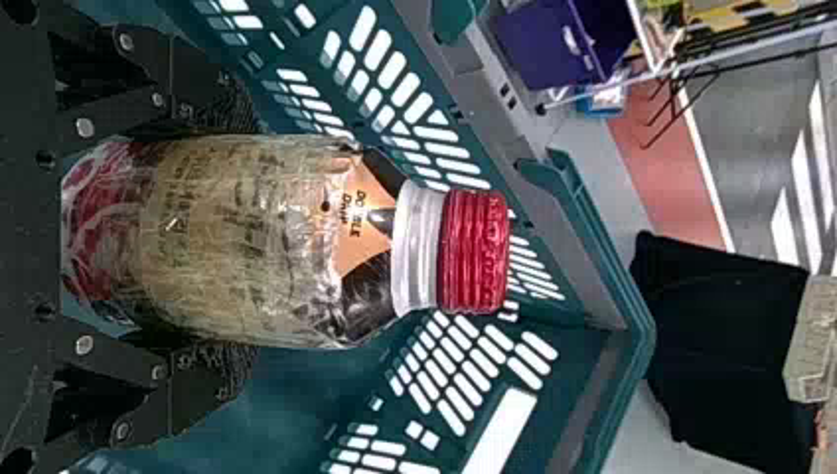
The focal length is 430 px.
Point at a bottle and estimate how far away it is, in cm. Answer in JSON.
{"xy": [251, 239], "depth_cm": 12.1}
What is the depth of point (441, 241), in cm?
12.9
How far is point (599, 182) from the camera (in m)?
2.459
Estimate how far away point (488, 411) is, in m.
0.349
